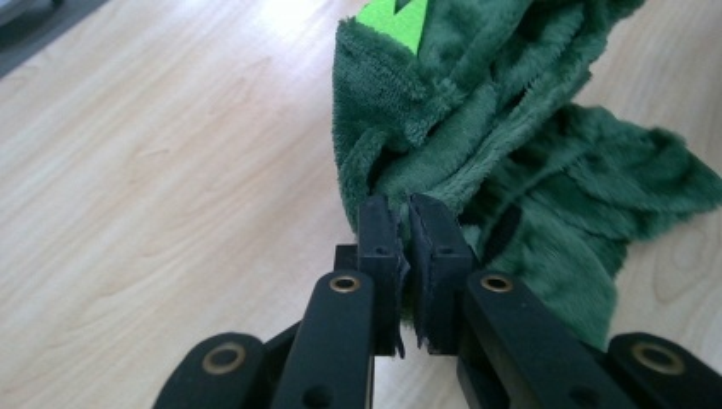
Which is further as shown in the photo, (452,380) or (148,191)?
(148,191)

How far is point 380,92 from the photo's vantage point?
11.0cm

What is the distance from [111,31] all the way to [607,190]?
38.7cm

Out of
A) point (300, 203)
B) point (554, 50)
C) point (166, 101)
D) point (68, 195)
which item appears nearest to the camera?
point (554, 50)

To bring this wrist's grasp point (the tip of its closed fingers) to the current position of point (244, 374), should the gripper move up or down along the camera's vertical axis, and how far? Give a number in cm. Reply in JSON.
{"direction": "down", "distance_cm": 1.7}

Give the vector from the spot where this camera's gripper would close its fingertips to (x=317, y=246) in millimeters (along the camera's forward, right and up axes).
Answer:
(92, -34, -16)

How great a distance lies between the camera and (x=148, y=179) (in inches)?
9.49

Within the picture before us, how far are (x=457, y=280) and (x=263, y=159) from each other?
0.186 meters

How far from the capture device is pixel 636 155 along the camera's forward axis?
17.9cm

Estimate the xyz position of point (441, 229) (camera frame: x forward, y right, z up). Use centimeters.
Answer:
(8.4, 1.8, -0.5)

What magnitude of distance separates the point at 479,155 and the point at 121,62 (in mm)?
312

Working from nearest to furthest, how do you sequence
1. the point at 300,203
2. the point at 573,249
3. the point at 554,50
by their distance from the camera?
the point at 554,50, the point at 573,249, the point at 300,203

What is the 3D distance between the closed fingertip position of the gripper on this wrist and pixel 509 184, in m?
0.085

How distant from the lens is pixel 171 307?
7.94 inches

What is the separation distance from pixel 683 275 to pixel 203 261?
0.245 meters

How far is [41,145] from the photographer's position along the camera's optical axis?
26.8 centimetres

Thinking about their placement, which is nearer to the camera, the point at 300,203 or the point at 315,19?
the point at 300,203

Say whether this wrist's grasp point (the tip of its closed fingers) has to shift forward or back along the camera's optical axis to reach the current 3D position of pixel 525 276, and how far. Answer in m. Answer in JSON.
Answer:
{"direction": "forward", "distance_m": 0.045}

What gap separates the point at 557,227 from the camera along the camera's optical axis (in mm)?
164

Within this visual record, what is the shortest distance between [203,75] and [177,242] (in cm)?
13.3

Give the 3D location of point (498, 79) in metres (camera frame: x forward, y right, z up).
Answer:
(0.116, 0.043, 0.040)

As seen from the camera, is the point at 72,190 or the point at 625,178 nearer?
the point at 625,178

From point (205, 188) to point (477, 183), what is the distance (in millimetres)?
183

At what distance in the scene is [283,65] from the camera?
0.269 meters

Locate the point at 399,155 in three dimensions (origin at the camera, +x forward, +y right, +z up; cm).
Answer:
(10.9, 1.1, 1.4)

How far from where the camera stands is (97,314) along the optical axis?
0.205 metres

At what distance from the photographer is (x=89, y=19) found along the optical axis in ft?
1.073
